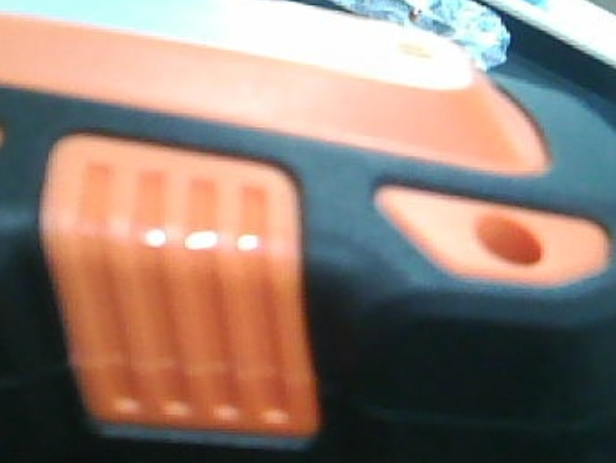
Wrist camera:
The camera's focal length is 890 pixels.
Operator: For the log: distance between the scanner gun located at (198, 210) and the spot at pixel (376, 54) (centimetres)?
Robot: 3.0 centimetres
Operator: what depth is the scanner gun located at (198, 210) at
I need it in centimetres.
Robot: 6.7 centimetres
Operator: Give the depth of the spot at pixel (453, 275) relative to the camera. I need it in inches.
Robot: 2.6 inches
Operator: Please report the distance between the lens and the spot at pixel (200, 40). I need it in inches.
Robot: 3.2 inches
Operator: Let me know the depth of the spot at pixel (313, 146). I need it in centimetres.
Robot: 7.3 centimetres
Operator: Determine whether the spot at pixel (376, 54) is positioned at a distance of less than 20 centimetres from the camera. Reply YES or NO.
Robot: YES
